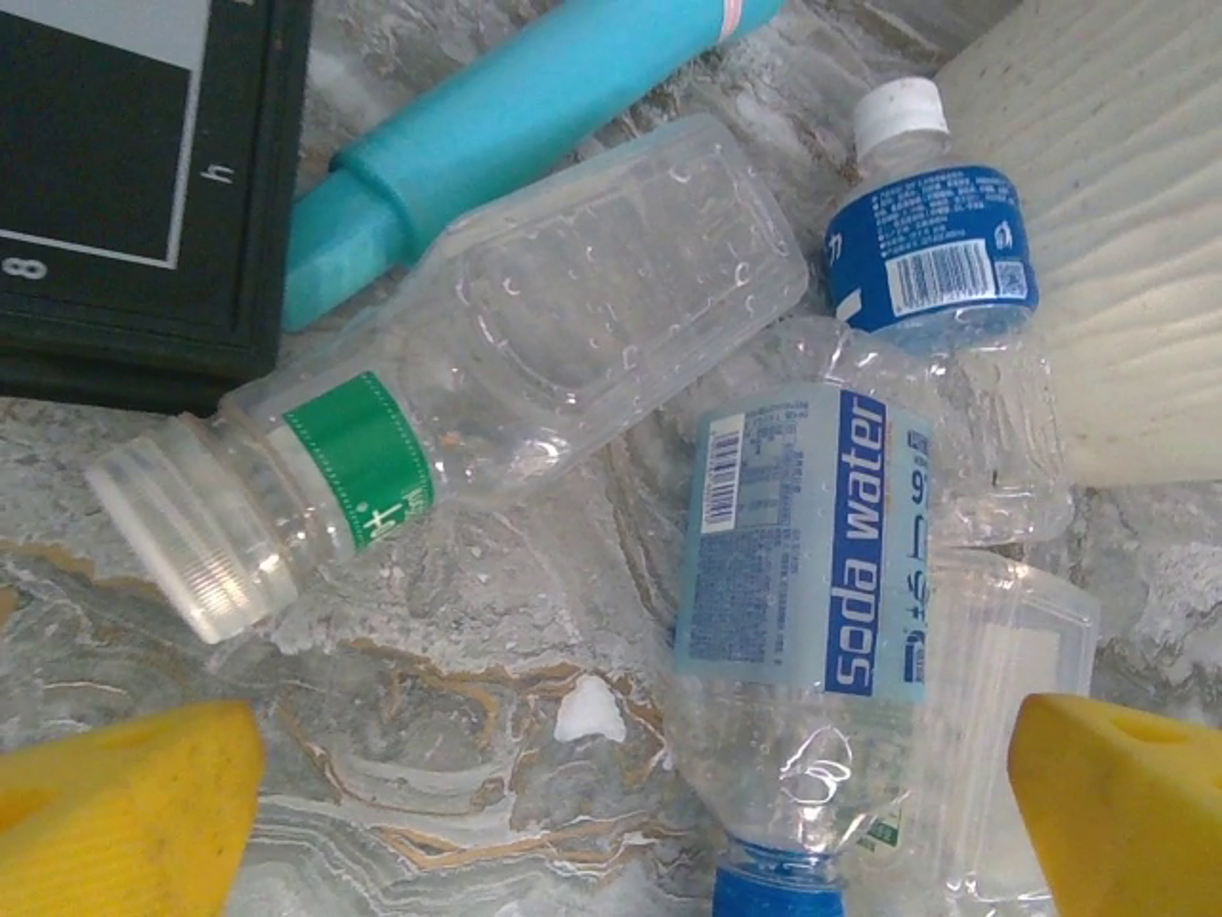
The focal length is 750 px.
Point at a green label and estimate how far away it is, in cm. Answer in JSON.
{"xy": [354, 430], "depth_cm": 13.7}
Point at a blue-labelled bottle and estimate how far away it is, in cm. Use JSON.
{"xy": [927, 253], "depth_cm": 23.1}
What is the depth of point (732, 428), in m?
0.208
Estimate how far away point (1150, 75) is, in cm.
22.7
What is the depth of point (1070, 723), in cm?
8.0
